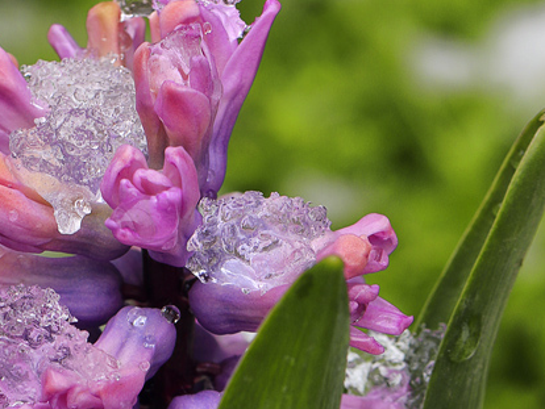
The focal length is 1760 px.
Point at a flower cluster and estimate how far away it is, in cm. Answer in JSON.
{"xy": [158, 347], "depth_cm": 20.5}
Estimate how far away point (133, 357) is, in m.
0.202
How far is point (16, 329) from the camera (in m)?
0.205
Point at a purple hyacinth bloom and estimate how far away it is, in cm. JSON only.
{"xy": [40, 379], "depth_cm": 19.9}
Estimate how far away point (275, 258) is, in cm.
20.5
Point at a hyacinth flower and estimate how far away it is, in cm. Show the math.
Position in the image: (277, 257)
Edges: (190, 249), (411, 320)
Size in pixels = sqrt((411 - 190)**2 + (320 - 249)**2) = 232 px
Actual size ~ 2.7 cm
Distance from the camera = focal length * actual size / size in pixels = 1760 * 2.7 / 232 = 20.5 cm
